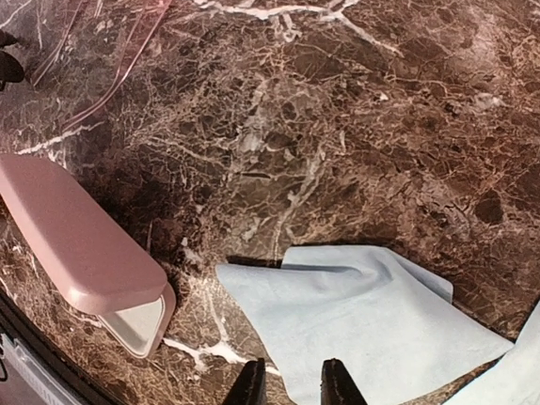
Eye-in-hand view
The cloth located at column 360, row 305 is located 78mm from the end effector's fingertips.
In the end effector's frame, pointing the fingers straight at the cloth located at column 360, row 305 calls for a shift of 35mm right and 28mm down.
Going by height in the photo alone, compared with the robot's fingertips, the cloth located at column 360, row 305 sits higher.
